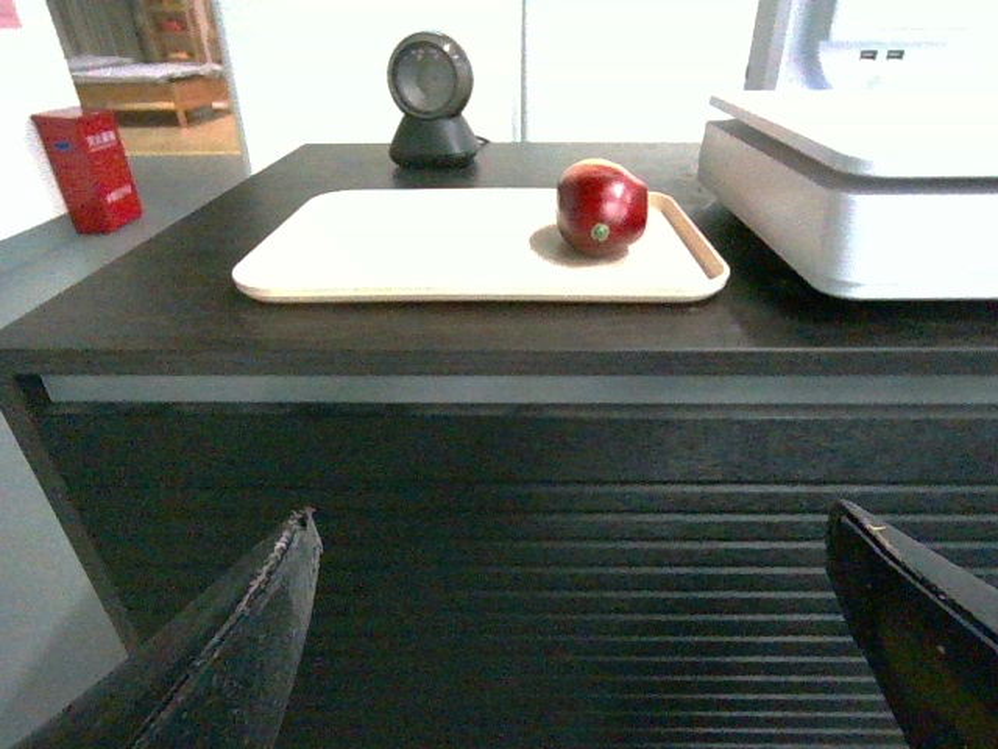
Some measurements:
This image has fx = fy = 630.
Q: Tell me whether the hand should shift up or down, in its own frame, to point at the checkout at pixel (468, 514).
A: In gripper coordinates, the vertical direction toward the checkout at pixel (468, 514) is down.
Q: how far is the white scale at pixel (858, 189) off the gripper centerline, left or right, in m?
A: That's 0.163 meters right.
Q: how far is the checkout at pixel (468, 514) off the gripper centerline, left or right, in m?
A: That's 0.034 meters left.
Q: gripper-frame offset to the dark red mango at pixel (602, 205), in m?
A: The gripper should go 0.049 meters right, 0.034 meters down and 0.330 meters forward.
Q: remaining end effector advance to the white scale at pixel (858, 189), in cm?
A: About 24.2 centimeters along the axis.
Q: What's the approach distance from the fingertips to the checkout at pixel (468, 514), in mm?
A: It's 201 millimeters.
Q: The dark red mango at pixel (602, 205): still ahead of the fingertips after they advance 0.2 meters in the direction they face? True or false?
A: true
